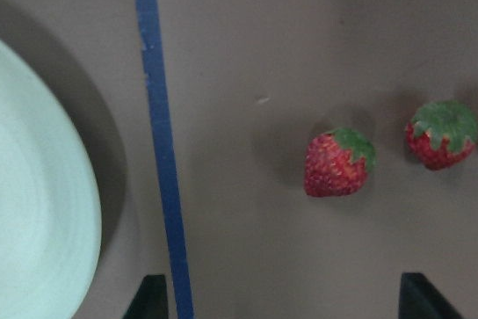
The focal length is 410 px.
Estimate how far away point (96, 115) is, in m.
0.199
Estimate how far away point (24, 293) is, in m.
0.220
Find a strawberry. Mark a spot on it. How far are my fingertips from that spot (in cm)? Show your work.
Where the fingertips would meet: pixel (282, 286), depth: about 15.9 cm
Strawberry: pixel (340, 155), depth: about 18.7 cm
Ahead = object depth - fingertip depth = 18.7 - 15.9 = 2.8 cm
Right of the fingertips: about 2.8 cm
Down from the fingertips: about -5.3 cm
Distance = sqrt(ahead^2 + right^2 + down^2) = sqrt(2.8^2 + 2.8^2 + (-5.3)^2) = 6.6 cm
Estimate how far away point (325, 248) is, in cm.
23.3
